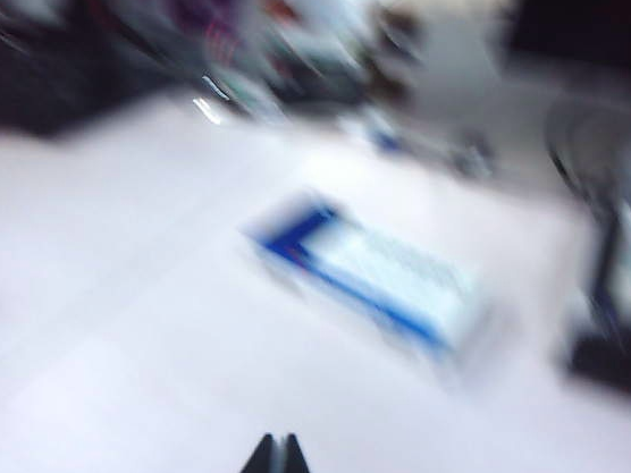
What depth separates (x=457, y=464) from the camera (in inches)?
12.09

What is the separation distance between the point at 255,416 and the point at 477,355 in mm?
164

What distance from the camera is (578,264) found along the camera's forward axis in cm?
45.7

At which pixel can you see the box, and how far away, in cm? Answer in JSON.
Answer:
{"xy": [366, 269], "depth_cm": 40.9}

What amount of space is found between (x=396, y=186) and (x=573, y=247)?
0.591 feet

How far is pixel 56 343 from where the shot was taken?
0.370 m

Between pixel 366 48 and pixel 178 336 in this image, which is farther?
pixel 366 48

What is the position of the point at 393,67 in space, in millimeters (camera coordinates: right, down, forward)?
(98, -212, 648)

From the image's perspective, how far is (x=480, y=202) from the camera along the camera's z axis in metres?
0.528

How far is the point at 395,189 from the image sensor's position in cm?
54.2

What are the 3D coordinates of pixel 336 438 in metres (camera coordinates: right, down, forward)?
(0.013, 0.125, 0.318)

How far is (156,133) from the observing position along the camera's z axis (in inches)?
24.19

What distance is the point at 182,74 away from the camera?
28.45 inches

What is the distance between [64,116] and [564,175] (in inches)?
21.66

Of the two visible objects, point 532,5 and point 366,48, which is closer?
point 532,5

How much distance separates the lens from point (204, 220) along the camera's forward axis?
48.8cm

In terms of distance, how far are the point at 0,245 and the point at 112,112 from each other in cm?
25.2

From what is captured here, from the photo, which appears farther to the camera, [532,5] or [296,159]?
[296,159]
